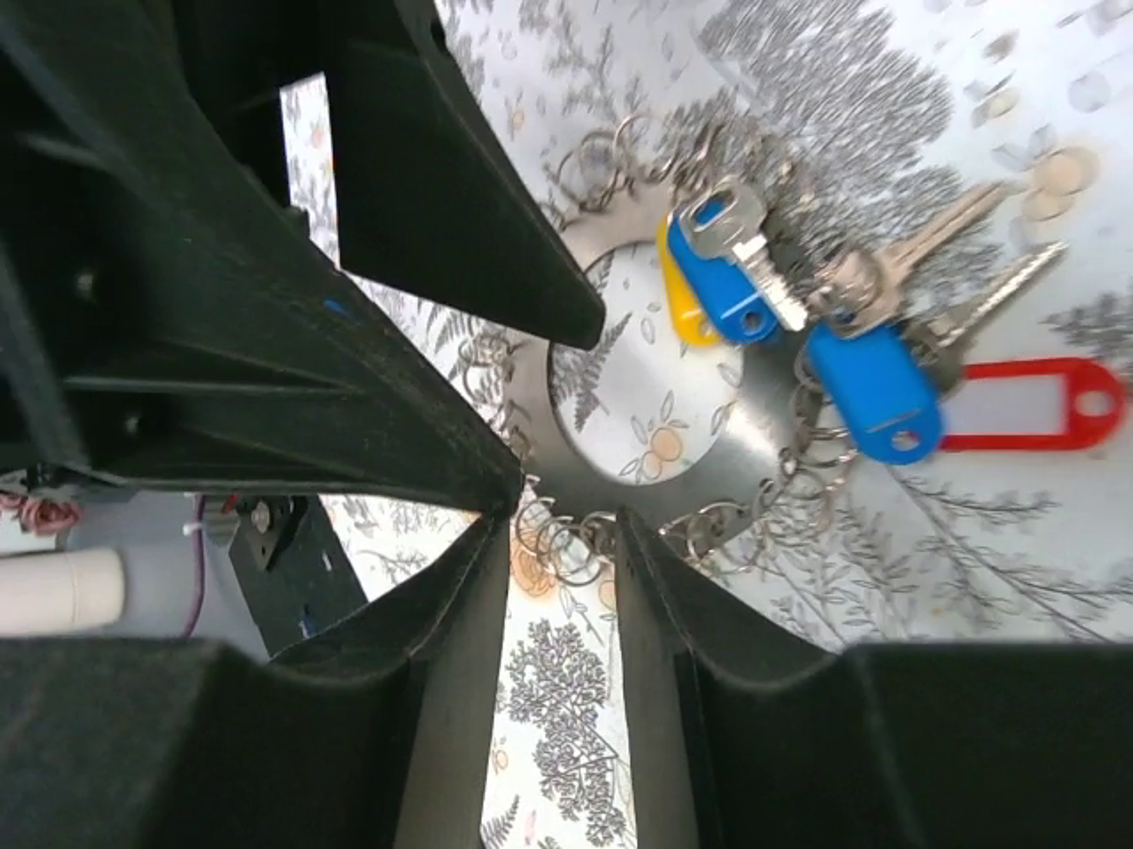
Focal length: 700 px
If a person looks straight into the lens, is the red key @ column 1091, row 393 on their right side relative to the blue tag @ column 871, row 375? -> no
Which sideways nudge to the blue tag @ column 871, row 375 is the risky one with the red key @ column 1091, row 393 nearby, left or right from the camera's view? -> right
